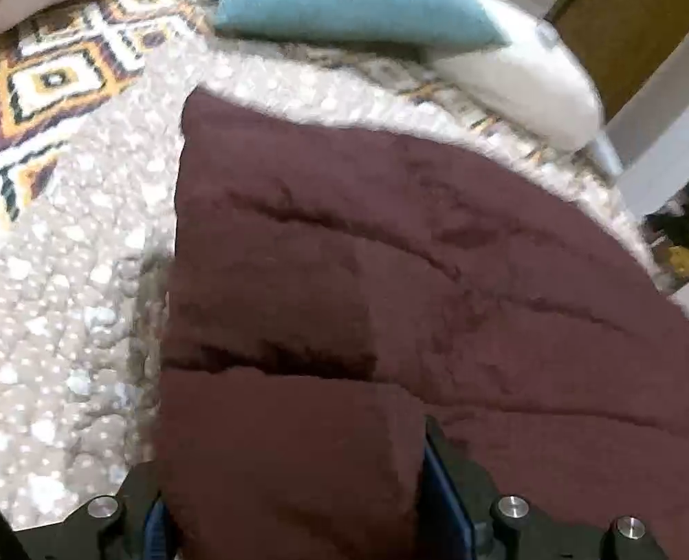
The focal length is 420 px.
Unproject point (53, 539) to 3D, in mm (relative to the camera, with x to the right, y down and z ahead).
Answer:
(-57, 51, 57)

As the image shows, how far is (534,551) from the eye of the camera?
0.194 feet

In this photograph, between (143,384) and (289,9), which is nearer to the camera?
(143,384)

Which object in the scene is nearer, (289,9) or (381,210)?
(381,210)

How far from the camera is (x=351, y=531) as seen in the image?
8.2 cm

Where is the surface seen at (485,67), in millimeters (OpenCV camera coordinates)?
(232, -345, 598)

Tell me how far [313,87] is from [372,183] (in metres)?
0.30

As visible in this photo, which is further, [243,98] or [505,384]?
[243,98]

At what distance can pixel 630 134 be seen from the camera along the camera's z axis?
2431 mm

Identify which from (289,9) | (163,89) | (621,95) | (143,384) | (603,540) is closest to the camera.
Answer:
(603,540)

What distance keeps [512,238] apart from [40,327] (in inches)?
9.86

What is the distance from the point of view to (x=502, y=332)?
0.18 m

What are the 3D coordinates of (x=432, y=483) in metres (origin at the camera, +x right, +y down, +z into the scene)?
(0.021, 0.046, 0.087)

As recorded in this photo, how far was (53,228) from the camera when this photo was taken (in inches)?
8.15

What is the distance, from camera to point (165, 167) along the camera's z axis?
27.1 cm

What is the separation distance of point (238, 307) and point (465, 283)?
0.365ft

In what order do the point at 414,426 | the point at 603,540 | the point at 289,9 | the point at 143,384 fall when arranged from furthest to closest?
the point at 289,9
the point at 143,384
the point at 414,426
the point at 603,540

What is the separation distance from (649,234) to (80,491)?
2635mm

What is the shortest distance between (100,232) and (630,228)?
889 millimetres

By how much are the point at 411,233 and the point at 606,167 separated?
2.690ft

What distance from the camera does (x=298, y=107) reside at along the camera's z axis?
38.4cm

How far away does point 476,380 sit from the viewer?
166 millimetres

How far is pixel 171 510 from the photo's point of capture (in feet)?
0.25
